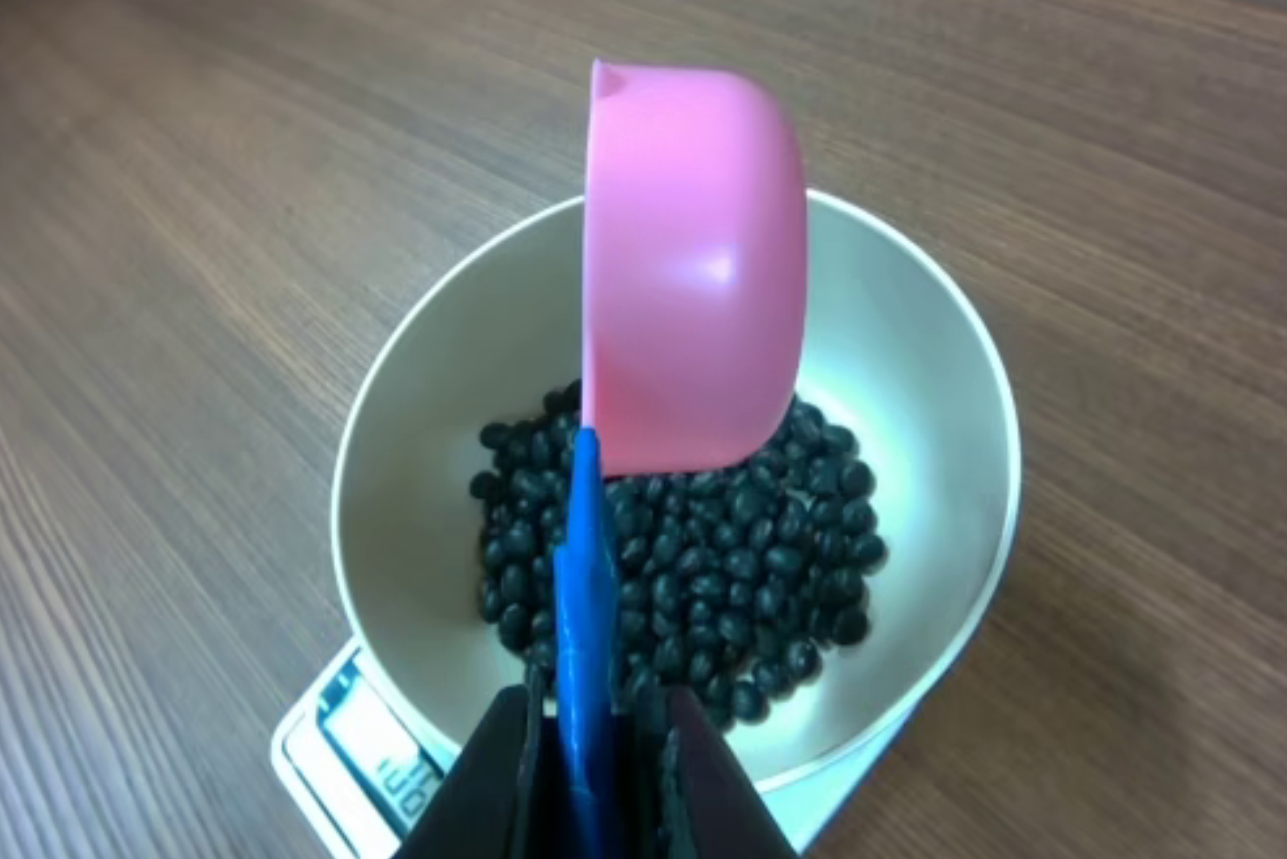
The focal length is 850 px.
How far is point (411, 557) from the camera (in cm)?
23.9
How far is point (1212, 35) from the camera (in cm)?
33.9
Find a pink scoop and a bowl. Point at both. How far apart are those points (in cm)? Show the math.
Pink scoop: pixel (695, 238), depth ≈ 12.3 cm
Bowl: pixel (904, 372), depth ≈ 23.1 cm
Gap in the image plane ≈ 7.0 cm
Depth gap = 23.1 − 12.3 = 10.8 cm
Total distance = √(gap in the image plane² + depth gap²) = √(7.0² + 10.8²) = 12.9 cm
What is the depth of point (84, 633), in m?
0.352
